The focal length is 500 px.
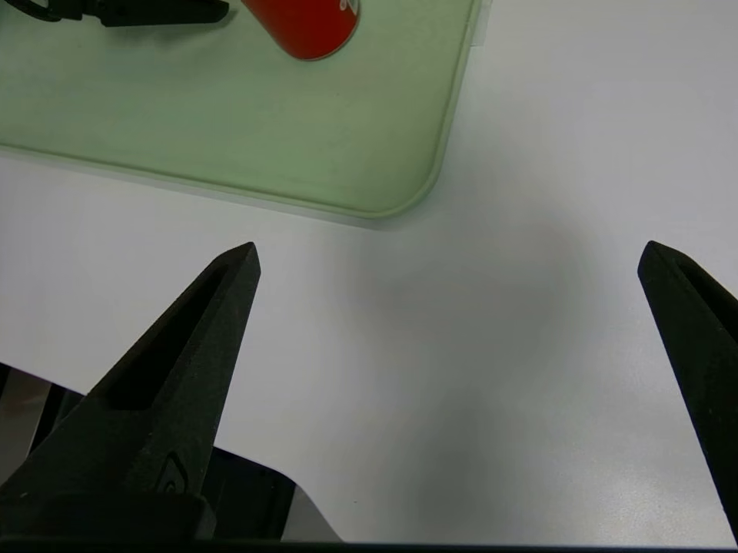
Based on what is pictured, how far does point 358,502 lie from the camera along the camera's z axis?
25.5 cm

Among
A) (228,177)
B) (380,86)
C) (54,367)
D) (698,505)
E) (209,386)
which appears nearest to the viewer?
(209,386)

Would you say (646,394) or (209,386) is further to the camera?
(646,394)

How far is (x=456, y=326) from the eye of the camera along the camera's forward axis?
0.251 m

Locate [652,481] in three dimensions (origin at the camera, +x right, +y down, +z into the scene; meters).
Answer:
(0.125, 0.091, 0.210)

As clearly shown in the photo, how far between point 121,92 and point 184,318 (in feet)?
1.045

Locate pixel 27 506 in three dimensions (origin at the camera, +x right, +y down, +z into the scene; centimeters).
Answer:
(-4.0, 2.7, 6.1)

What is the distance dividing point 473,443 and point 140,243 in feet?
0.787

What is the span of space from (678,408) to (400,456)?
13.2 centimetres

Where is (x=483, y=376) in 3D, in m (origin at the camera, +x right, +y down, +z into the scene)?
(0.057, 0.050, 0.243)

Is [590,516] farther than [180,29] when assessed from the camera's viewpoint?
No

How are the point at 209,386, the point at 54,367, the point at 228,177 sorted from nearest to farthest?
the point at 209,386
the point at 228,177
the point at 54,367

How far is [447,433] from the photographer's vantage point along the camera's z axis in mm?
244

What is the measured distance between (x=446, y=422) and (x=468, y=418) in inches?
0.45

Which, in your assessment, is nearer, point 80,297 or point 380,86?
point 380,86

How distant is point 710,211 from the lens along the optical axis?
0.218 m

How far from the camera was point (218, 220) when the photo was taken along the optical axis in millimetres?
311

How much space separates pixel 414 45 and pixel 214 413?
0.814 feet

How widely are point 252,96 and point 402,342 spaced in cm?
18.0

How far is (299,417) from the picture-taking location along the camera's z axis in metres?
0.273

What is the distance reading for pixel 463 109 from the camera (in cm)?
26.8

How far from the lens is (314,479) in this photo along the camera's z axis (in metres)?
0.265

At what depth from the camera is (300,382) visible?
276mm
